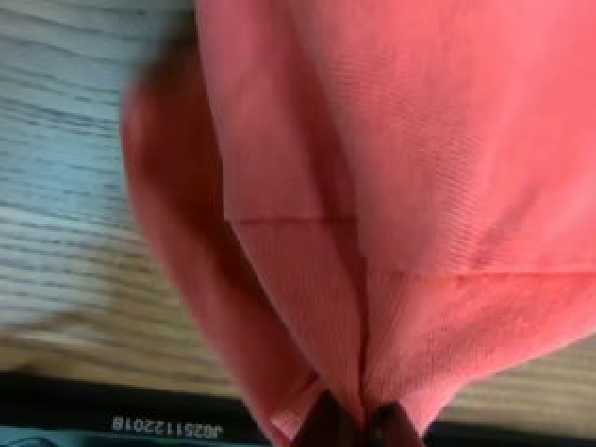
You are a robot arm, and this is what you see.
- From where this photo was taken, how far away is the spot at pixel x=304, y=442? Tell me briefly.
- 3.0 in or so.
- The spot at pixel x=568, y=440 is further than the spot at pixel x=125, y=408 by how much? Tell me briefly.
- Roughly 2.9 in farther from the camera.
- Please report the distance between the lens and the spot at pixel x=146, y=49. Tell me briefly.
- I'd estimate 7.6 in.
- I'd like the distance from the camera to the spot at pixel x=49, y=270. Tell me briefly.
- I'd estimate 9.4 in.
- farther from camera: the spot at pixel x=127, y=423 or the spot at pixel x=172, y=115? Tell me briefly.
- The spot at pixel x=127, y=423.
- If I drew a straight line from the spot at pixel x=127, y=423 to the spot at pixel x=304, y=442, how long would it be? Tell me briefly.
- It's about 7.9 in.
